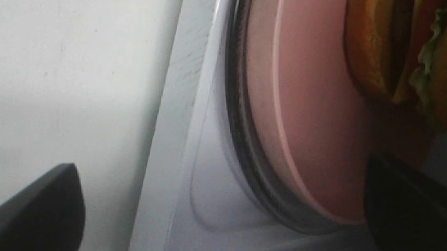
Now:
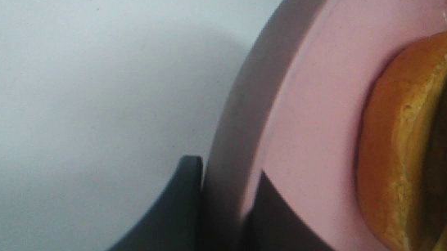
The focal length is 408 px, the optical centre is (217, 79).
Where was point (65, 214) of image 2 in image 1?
out of view
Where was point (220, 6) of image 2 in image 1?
out of view
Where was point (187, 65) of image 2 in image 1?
out of view
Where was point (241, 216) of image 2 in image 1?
moved
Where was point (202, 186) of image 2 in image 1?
on the gripper
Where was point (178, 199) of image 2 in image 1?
on the gripper
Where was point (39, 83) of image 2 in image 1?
out of view
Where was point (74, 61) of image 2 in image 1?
out of view
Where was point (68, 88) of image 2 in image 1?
out of view
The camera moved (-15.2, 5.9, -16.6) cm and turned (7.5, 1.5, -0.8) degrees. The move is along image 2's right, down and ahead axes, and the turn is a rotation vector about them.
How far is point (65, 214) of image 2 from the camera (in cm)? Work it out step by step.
Same point in image 1: out of view, so can't triangulate
Estimated depth ≈ 22.2 cm
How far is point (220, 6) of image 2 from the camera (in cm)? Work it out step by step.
Same point in image 1: out of view, so can't triangulate
Estimated depth ≈ 28.5 cm
